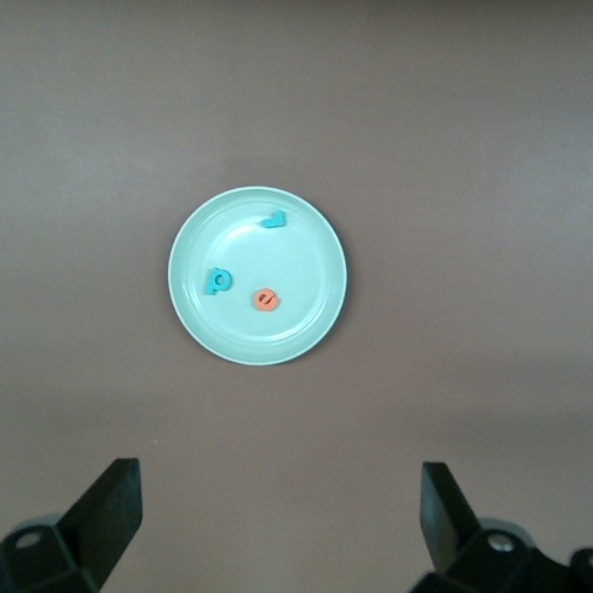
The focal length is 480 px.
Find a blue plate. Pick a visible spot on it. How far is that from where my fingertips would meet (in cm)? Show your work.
Where the fingertips would meet: pixel (285, 472), depth ~ 16.4 cm
Blue plate: pixel (257, 266), depth ~ 54.7 cm
Ahead = object depth - fingertip depth = 54.7 - 16.4 = 38.3 cm
Right of the fingertips ~ -5.7 cm
Down from the fingertips ~ -9.7 cm
Straight-line distance = sqrt(ahead**2 + right**2 + down**2) = sqrt(38.3**2 + (-5.7)**2 + (-9.7)**2) = 39.9 cm
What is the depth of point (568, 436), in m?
0.558
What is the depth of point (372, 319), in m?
0.552
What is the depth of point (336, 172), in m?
0.536
